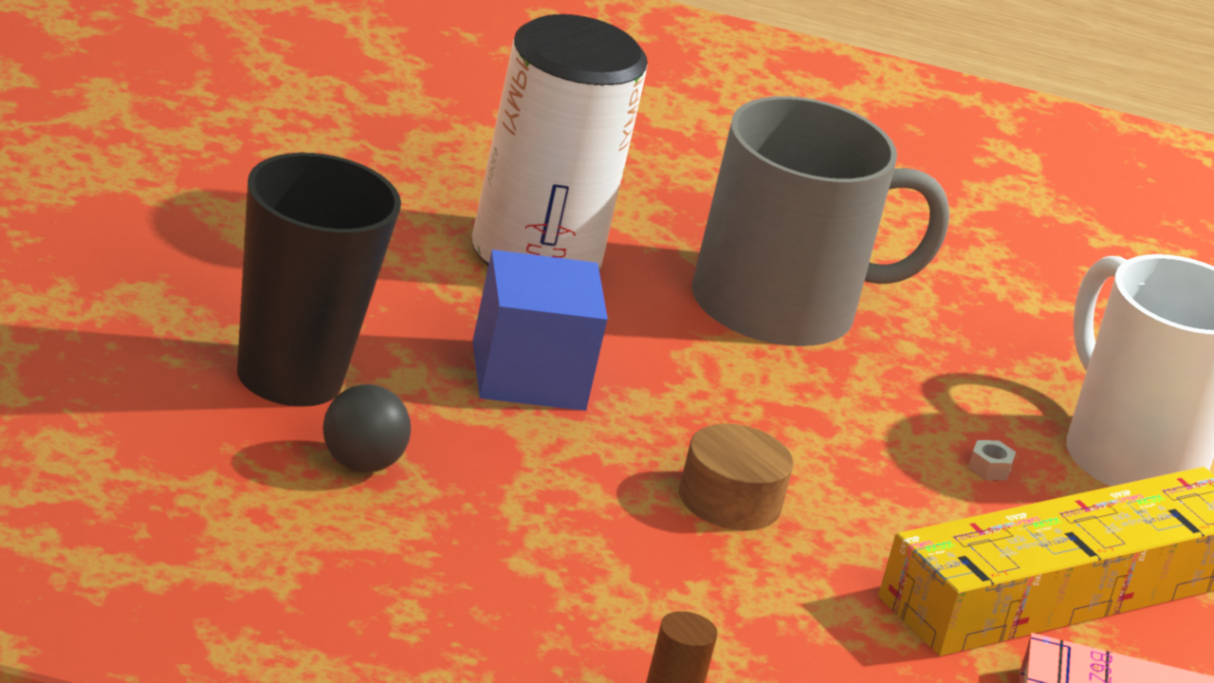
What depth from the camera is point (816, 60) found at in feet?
7.822

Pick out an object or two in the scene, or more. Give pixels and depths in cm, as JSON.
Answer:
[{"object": "can", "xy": [560, 139], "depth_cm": 206.4}, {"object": "cylinder", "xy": [735, 476], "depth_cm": 194.7}]

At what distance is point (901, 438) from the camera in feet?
6.749

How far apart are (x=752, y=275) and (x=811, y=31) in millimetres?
1956

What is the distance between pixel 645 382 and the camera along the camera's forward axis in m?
2.054

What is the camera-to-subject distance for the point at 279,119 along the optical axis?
2204mm

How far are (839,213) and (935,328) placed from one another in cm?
11.0

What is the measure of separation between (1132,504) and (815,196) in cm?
22.2

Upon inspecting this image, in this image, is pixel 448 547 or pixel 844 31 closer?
pixel 448 547

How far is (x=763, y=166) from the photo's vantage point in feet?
6.788

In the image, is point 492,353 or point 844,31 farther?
point 844,31

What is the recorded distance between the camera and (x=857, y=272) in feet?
6.918

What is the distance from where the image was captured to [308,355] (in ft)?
6.421

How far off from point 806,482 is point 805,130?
217 millimetres

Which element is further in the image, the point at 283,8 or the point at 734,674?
the point at 283,8

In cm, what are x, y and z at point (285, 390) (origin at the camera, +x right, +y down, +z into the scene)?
(-14.8, 2.2, 196.9)

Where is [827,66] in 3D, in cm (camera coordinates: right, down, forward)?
(12.2, -15.2, 238.0)

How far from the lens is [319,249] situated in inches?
75.60
